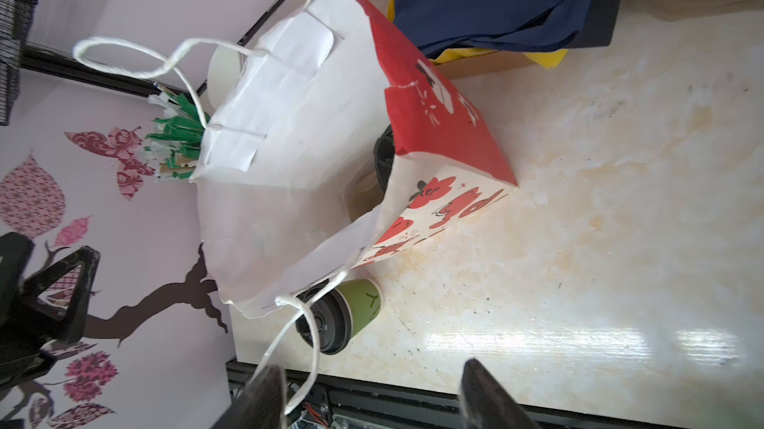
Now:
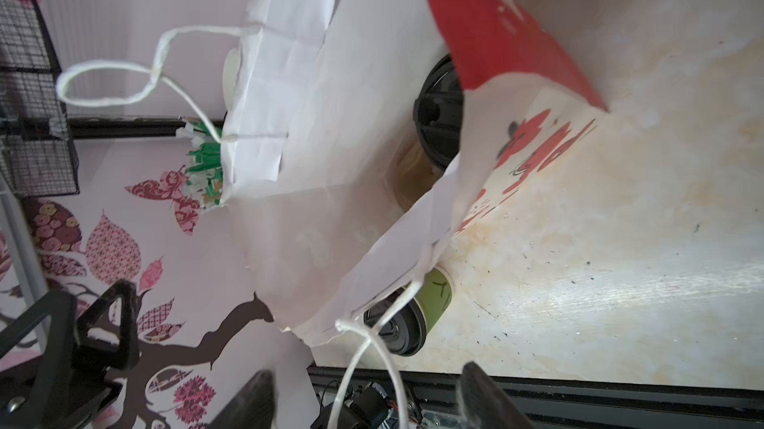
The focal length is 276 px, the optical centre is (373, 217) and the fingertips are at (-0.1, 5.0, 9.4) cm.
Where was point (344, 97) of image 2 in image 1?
[323, 120]
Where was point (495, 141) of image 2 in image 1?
[408, 190]
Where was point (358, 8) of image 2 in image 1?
[347, 60]
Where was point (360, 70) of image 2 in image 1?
[339, 102]
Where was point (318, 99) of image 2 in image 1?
[299, 115]
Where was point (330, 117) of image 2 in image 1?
[306, 132]
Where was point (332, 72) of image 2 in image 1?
[316, 98]
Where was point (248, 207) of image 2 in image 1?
[214, 188]
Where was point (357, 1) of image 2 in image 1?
[347, 56]
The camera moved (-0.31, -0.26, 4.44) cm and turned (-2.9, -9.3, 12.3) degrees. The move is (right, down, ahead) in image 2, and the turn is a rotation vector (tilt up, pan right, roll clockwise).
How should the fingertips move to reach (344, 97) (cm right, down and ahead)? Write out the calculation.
Same point in image 1: (323, 120)
Lens distortion: small
Without the rotation = (323, 120) rotated by (2.9, 9.3, -12.3) degrees = (347, 115)
Parallax in y = 115 - 97 = 18 px
Pixels from centre = 115 - 217 = -102 px
Depth = (focal length × move down - pixels from centre × move ahead) / parallax = (276 × (-0.26) - (-102) × 4.44) / 18 = (-71.76 - (-452.88)) / 18 = 381.12 / 18 = 21.2 cm
Right of the camera ≈ -2.2 cm
Down from the camera ≈ -8.6 cm
From the fingertips = (right, down, depth) - fingertips = (-2.2, -8.6, 21.2) - (-0.1, 5.0, 9.4) = (-2.1, -13.6, 11.8) cm
Between the fingers? no
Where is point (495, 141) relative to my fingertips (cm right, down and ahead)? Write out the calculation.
Same point in image 1: (408, 190)
Lens distortion: small
Without the rotation = (408, 190) rotated by (2.9, 9.3, -12.3) degrees = (446, 163)
Parallax in x = 446 - 495 = -49 px
Pixels from centre = 446 - 373 = 73 px
Depth = (focal length × move right - pixels from centre × move ahead) / parallax = (276 × (-0.31) - 73 × 4.44) / (-49) = (-85.56 - 324.12) / (-49) = -409.68 / (-49) = 8.4 cm
Right of the camera = (x - centre x) × depth / focal length = (495 - 373) × 8.4 / 276 = 3.7 cm
Down from the camera = (y - centre y) × depth / focal length = (141 - 217) × 8.4 / 276 = -2.3 cm
From the fingertips = (right, down, depth) - fingertips = (3.7, -2.3, 8.4) - (-0.1, 5.0, 9.4) = (3.8, -7.3, -1.0) cm
Between the fingers? no
